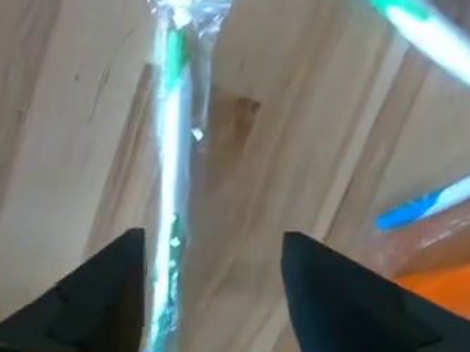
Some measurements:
What is the wrapped green-and-white toothbrush at (173, 176)'s position relative to the fingertips, in the tool frame? Answer in millimeters.
10 mm to the left; 4 mm up; 49 mm forward.

